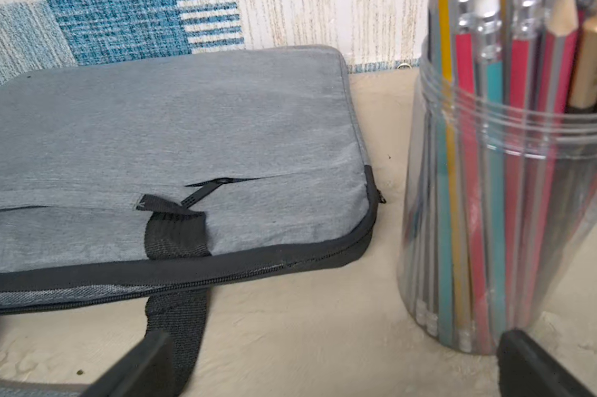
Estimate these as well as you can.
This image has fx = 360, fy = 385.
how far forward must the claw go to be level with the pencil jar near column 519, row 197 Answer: around 5.0 cm
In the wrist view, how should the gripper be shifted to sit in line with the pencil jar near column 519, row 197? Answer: right by 6.7 cm and up by 1.6 cm
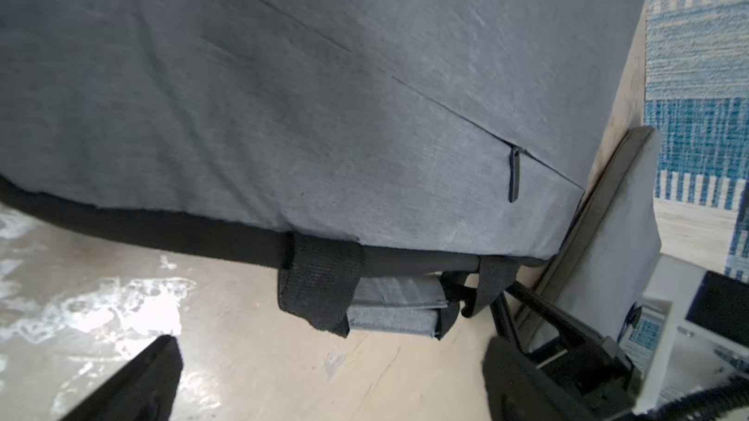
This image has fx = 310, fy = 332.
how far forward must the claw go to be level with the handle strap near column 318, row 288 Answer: around 3.3 cm
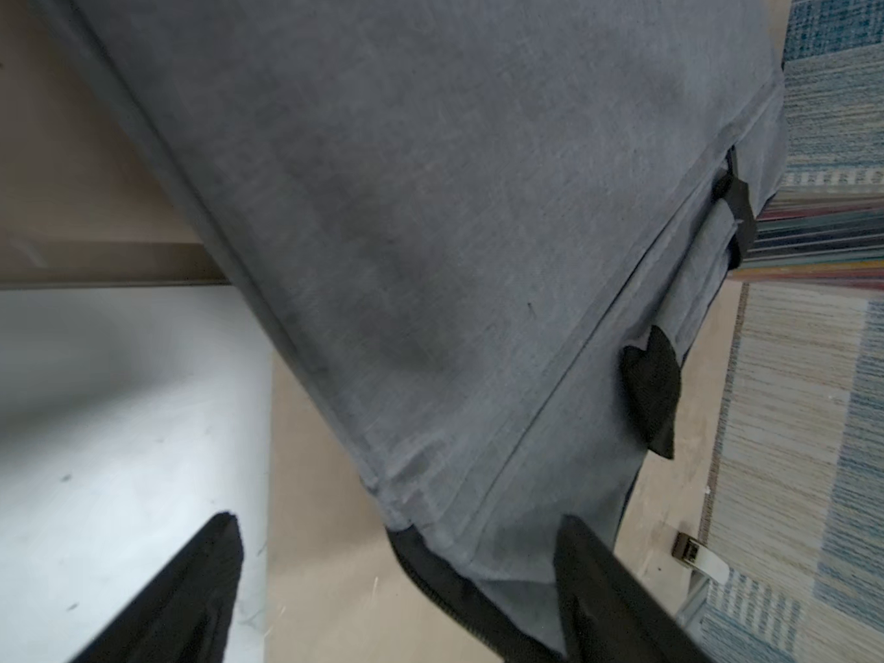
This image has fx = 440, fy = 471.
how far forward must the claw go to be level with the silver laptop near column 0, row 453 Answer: around 1.3 cm
